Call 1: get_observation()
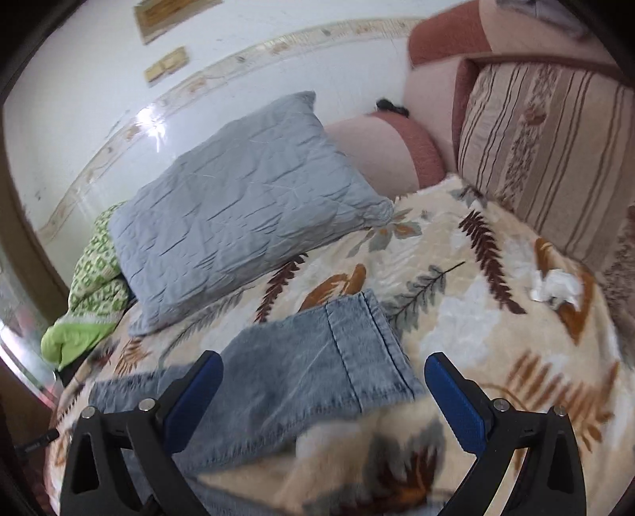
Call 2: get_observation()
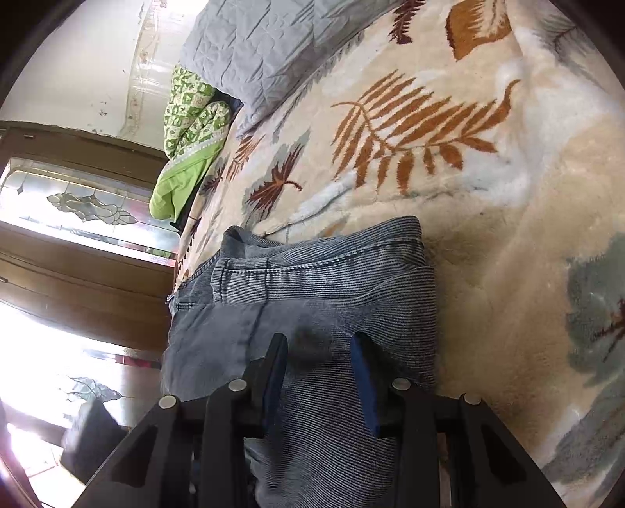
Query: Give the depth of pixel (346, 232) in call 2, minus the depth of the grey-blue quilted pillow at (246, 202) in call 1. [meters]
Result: -0.273m
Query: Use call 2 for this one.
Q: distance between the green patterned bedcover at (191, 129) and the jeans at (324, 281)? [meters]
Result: 0.668m
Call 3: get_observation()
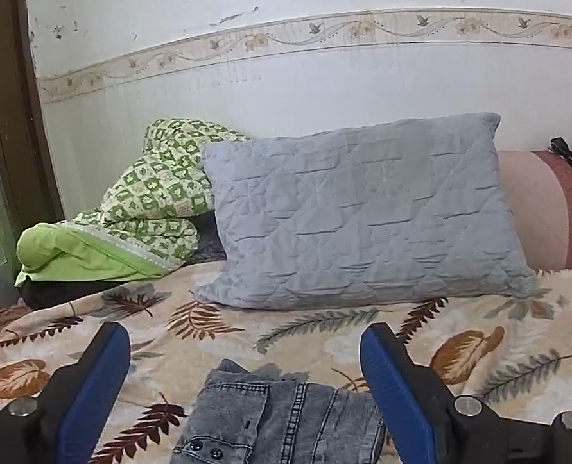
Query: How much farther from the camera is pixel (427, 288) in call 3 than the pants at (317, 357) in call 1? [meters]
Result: 0.431m
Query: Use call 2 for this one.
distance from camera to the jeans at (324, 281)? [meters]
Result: 0.132m
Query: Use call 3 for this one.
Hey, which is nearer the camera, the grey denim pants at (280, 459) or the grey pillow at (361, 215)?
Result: the grey denim pants
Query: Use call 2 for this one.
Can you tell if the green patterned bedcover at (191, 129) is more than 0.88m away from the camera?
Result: no
